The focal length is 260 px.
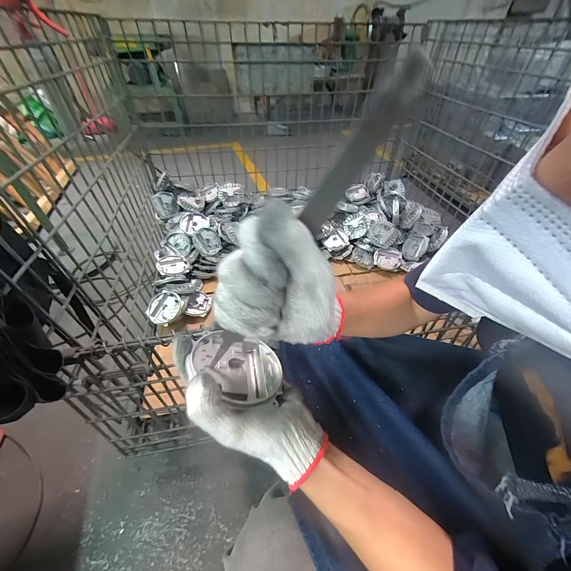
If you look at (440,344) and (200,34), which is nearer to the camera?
(440,344)

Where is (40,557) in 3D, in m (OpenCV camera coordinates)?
(-0.559, 0.619, 0.595)

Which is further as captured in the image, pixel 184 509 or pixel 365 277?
pixel 365 277

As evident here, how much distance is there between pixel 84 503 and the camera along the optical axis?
2.168 feet

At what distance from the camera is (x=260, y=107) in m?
1.229

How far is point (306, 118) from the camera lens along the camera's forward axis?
3.837 feet

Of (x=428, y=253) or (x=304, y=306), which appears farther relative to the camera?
(x=428, y=253)

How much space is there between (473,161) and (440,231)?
2.191ft

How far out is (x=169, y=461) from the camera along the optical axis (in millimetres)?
720

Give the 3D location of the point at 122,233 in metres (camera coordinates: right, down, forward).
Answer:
(-0.487, -0.156, 0.784)

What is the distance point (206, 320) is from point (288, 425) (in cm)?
72.2

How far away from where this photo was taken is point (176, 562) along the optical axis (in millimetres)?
584

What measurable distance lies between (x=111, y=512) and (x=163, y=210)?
3.345 ft

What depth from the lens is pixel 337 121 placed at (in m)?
1.101

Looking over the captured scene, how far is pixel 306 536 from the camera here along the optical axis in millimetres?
258

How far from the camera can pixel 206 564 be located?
0.583m

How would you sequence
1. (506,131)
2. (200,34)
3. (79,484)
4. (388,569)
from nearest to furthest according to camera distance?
1. (388,569)
2. (79,484)
3. (200,34)
4. (506,131)

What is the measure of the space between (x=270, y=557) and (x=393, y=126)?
1498mm

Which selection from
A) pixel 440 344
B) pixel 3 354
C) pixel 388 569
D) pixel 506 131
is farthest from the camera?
pixel 506 131

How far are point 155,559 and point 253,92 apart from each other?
1.510 meters

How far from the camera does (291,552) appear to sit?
0.811 ft

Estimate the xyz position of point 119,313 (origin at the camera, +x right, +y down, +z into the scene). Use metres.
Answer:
(-0.453, 0.075, 0.712)

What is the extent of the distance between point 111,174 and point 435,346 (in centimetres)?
95.5
